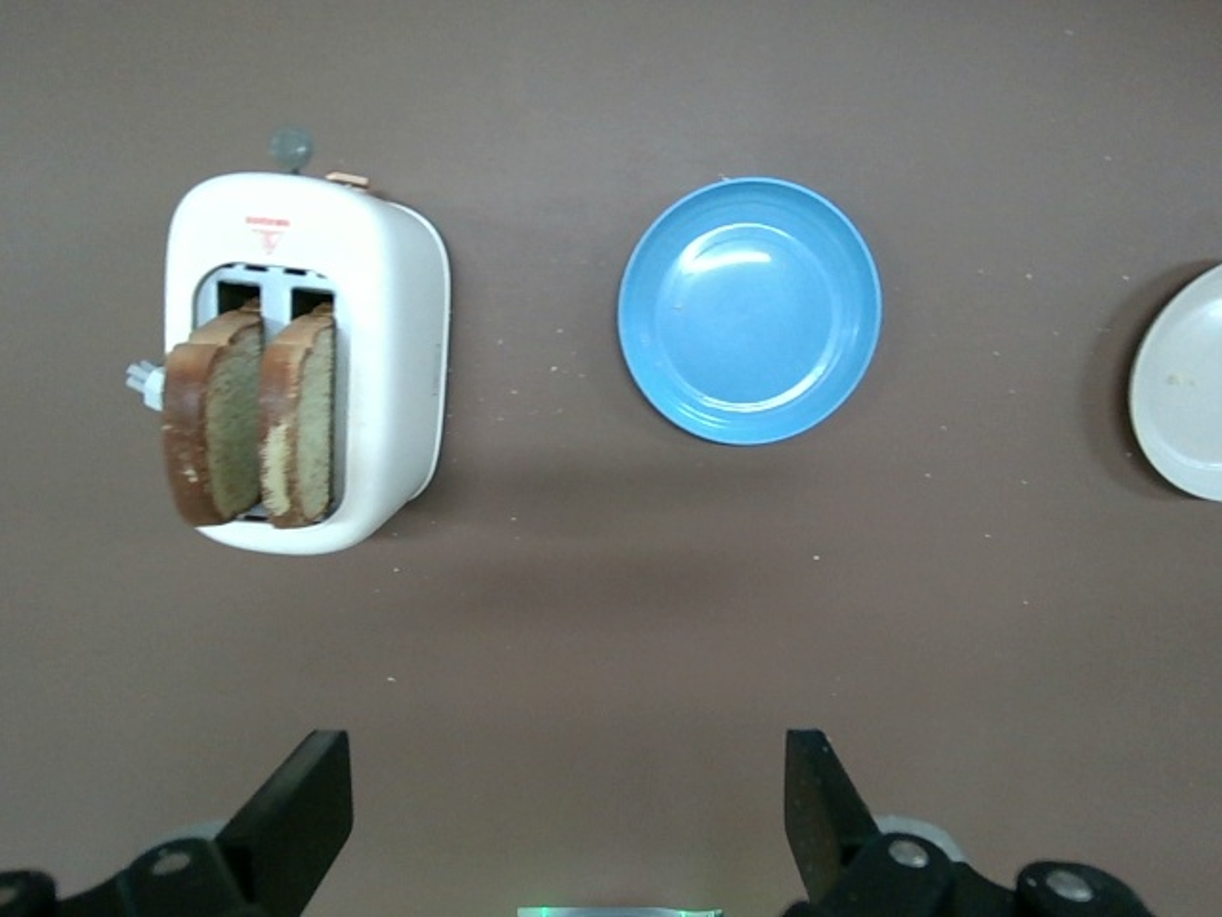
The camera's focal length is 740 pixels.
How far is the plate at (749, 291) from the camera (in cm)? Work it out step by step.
Actual size ≈ 19.8 cm
Opposite edges: (750, 178), (750, 444)
Size in the image = 444 − 178 = 266 px
Distance from the camera = focal length × actual size / size in the image = 740 × 19.8 / 266 = 55.1 cm
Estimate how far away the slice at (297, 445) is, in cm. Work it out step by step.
Actual size ≈ 11.0 cm
Opposite edges: (297, 318), (297, 526)
Size in the image = 526 − 318 = 208 px
Distance from the camera = focal length × actual size / size in the image = 740 × 11.0 / 208 = 39.1 cm
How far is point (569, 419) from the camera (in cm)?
59.5
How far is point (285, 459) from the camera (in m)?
0.360
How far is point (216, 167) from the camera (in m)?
0.548
